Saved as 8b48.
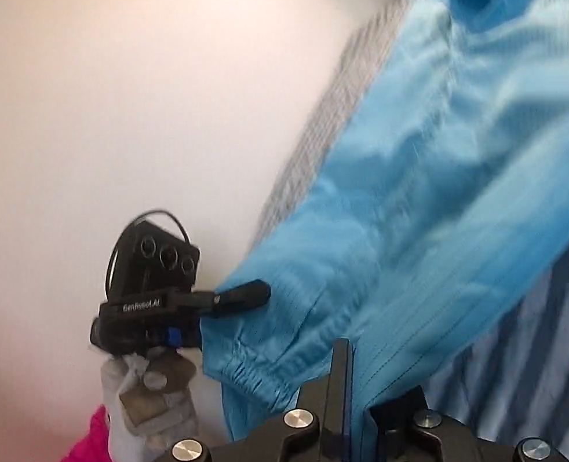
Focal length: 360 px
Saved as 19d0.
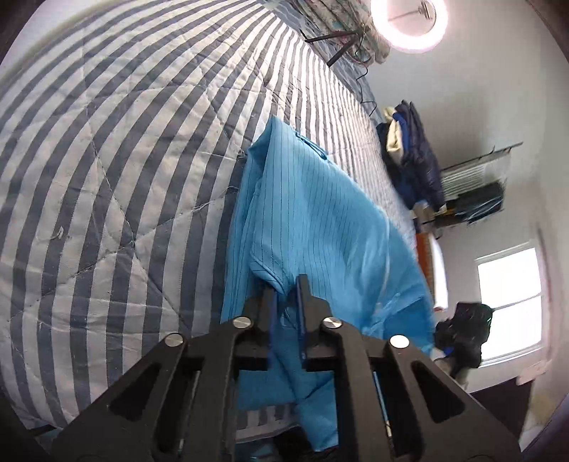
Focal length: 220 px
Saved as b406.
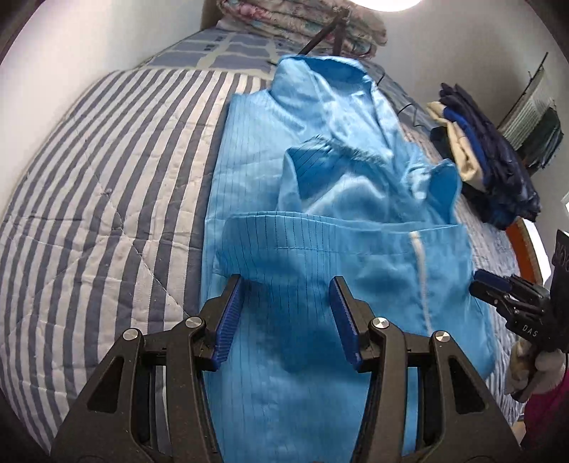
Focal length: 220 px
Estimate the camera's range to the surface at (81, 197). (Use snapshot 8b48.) 22.4 inches
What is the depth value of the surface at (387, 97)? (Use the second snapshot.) 60.6 inches
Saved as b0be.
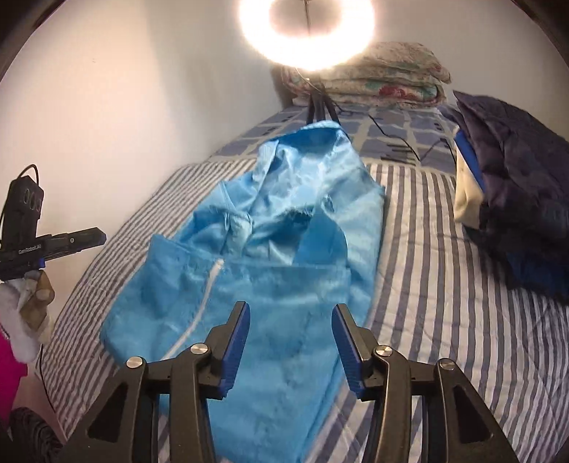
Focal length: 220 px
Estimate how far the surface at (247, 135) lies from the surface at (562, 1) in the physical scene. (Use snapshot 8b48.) 21.8 inches
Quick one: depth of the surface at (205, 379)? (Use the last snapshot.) 2.6 inches
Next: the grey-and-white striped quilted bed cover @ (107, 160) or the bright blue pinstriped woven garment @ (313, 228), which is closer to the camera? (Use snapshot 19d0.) the grey-and-white striped quilted bed cover
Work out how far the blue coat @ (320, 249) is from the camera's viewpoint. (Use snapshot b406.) 5.3 inches
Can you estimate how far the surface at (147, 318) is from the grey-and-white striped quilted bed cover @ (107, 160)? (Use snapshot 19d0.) 4.3 inches
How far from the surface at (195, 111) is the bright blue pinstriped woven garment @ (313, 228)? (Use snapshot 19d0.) 5.9 inches
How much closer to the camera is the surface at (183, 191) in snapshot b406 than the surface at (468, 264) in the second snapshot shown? 95.6 inches
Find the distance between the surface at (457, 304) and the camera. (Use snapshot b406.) 6.5 inches
